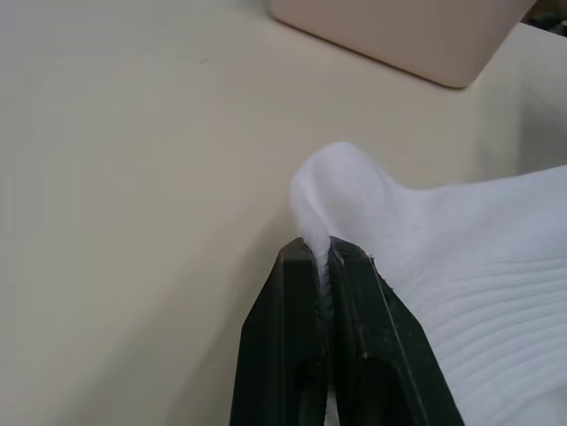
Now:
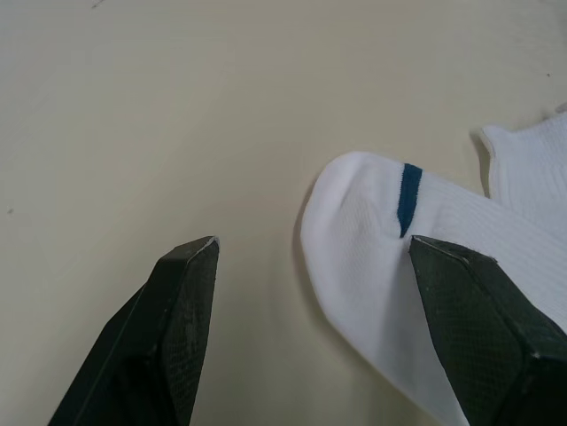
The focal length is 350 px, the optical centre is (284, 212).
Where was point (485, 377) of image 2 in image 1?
on the gripper
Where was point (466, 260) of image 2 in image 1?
on the gripper
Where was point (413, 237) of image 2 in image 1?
on the gripper
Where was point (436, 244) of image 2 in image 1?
on the gripper
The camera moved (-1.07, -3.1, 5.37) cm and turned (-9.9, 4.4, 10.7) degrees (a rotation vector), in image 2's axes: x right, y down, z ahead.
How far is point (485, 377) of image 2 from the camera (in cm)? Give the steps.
In image 1: it moves with the camera, so can't triangulate
Depth by eye ≈ 6.5 cm
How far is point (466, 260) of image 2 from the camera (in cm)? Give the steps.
In image 1: it moves with the camera, so can't triangulate
Depth by eye ≈ 7.5 cm
